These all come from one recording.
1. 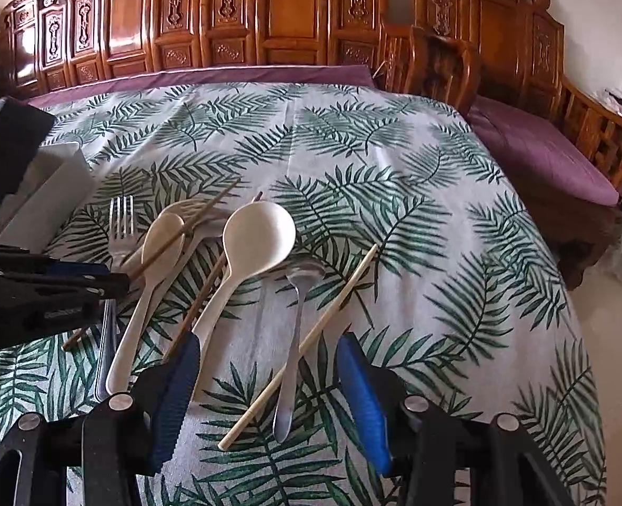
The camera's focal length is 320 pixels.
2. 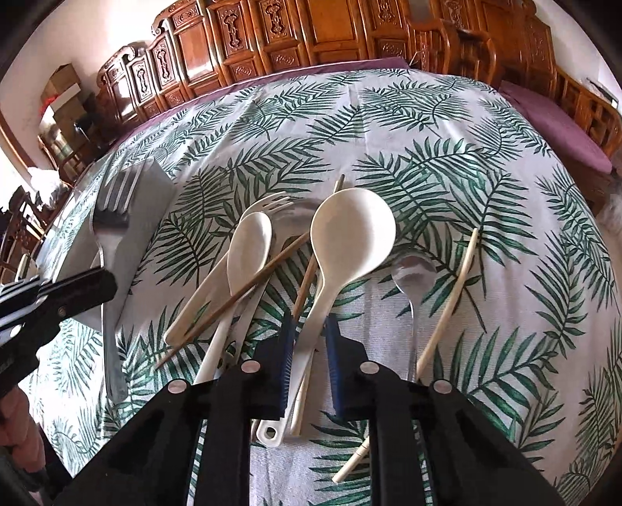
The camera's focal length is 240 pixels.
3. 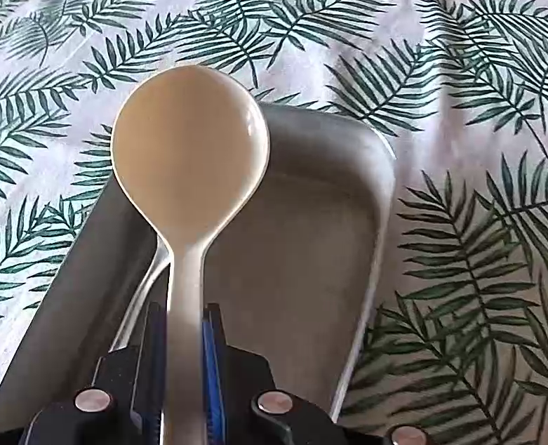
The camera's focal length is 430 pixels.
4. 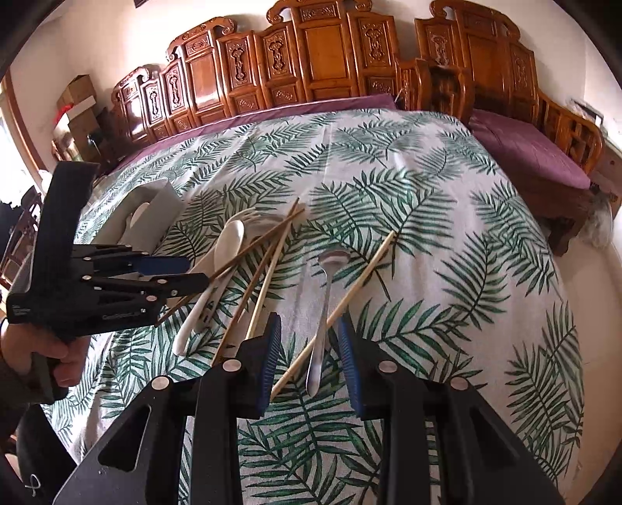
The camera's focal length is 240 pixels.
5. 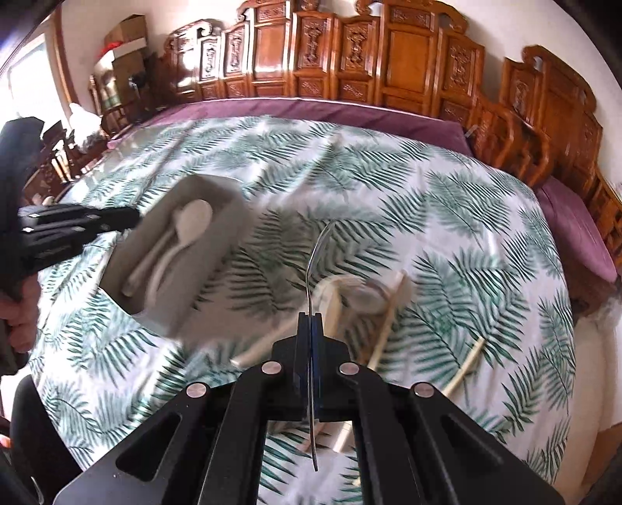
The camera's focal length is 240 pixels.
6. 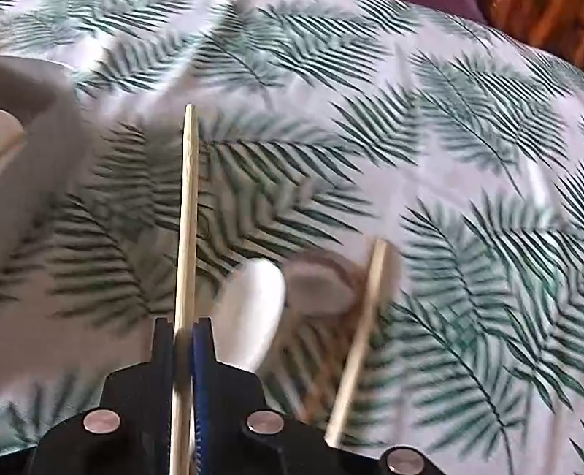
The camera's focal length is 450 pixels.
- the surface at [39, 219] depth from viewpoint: 24.0 centimetres.
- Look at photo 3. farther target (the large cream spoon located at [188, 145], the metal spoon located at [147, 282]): The metal spoon.
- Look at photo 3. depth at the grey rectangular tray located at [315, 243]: 21.8 centimetres.
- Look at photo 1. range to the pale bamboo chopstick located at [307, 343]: 20.5 centimetres.
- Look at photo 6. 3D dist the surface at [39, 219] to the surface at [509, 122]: 39.5 centimetres.
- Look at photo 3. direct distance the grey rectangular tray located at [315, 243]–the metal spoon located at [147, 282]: 8.6 centimetres.
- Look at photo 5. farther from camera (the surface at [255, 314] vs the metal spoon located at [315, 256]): The metal spoon located at [315, 256].
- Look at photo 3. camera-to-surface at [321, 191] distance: 22.5 centimetres.
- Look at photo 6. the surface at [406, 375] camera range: 22.6 centimetres.
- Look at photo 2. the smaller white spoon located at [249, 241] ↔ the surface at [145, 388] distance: 15.2 centimetres.
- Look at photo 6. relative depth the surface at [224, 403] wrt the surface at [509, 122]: -28.9 centimetres.
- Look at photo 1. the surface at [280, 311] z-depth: 22.3 centimetres.
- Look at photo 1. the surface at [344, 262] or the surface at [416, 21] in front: The surface at [344, 262].
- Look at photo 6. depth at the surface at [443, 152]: 33.4 centimetres.
